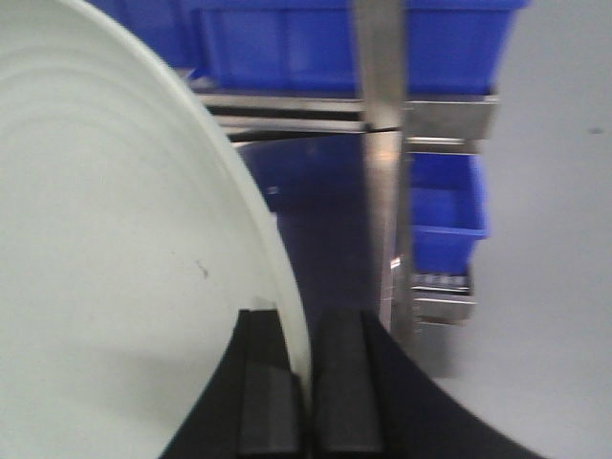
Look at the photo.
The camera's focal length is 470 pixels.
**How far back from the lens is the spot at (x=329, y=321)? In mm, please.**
105 millimeters

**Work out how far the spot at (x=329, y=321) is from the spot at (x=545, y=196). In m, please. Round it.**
1.65 meters

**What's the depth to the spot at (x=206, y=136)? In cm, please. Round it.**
11 centimeters

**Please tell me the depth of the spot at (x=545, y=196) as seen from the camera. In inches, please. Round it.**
61 inches

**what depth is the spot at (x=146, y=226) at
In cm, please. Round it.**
14 centimeters

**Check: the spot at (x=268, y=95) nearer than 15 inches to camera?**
nope

